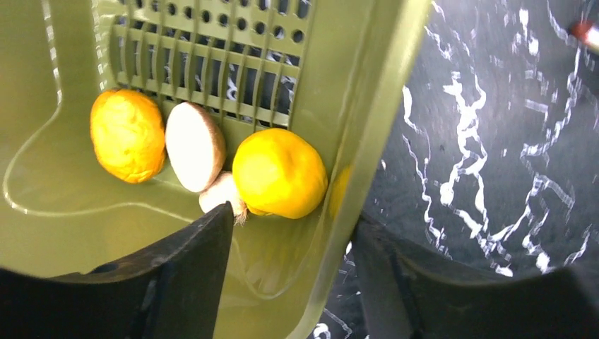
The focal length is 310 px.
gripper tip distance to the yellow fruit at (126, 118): 18.2 cm
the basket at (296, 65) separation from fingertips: 14.6 cm
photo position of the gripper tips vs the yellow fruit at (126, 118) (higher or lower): lower
